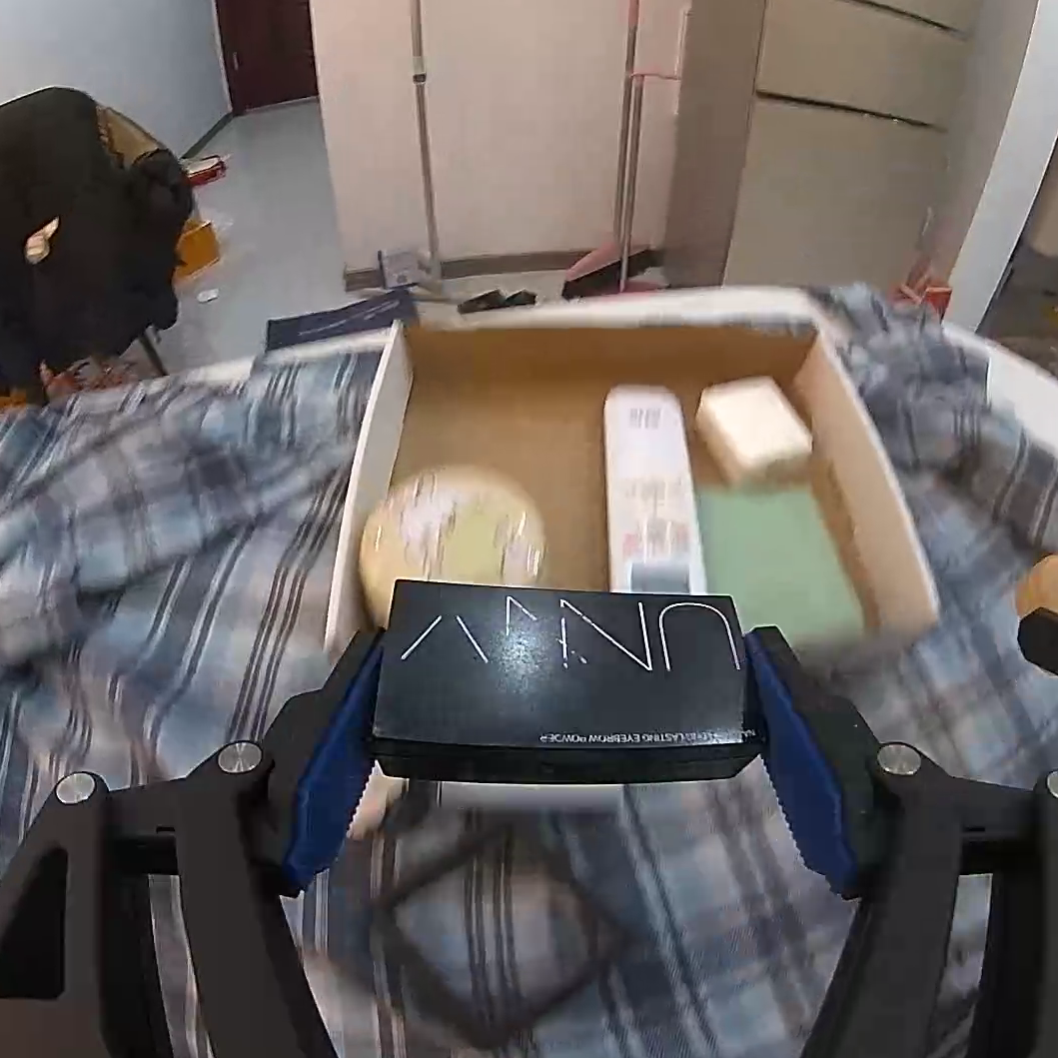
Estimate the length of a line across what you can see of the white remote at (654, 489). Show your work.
Actual size ≈ 4.1 cm
Endpoints: (607, 491), (693, 488)
Size in the image = √((693 − 607)² + (491 − 488)²) = 86 px
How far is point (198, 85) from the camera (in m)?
2.618
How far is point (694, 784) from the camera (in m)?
0.210
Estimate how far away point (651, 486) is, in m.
0.281
